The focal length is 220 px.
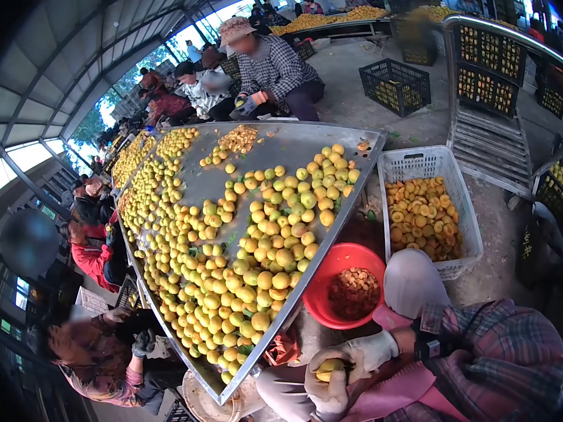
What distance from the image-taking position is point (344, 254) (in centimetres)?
77.8

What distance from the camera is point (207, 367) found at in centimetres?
53.6

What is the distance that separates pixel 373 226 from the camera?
3.238 feet

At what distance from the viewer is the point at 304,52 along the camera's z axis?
98.41 inches

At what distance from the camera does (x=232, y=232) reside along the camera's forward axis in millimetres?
820

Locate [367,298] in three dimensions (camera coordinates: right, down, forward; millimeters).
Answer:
(337, 350, 760)

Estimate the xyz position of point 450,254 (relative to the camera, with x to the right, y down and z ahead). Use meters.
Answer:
(0.672, 0.173, 0.657)

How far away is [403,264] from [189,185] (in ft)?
3.70

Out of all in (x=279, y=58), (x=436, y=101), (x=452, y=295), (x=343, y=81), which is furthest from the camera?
(x=343, y=81)

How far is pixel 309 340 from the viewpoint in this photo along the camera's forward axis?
827 mm

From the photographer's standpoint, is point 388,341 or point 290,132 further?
point 290,132

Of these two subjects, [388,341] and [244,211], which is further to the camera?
[244,211]

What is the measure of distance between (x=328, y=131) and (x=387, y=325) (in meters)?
0.77

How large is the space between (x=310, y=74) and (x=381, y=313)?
1369mm

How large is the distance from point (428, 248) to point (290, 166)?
0.64 meters

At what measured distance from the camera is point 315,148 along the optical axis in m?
0.88

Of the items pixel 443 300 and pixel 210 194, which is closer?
pixel 443 300

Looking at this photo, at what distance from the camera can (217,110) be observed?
1.89 metres

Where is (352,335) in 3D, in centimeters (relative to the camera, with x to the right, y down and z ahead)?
(29.1, 51.8, 75.8)

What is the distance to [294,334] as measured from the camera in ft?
2.76

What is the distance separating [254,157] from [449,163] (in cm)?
90.8

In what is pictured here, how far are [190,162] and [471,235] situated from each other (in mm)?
1563

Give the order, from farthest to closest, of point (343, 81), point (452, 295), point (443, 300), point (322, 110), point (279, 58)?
point (343, 81) → point (322, 110) → point (279, 58) → point (452, 295) → point (443, 300)
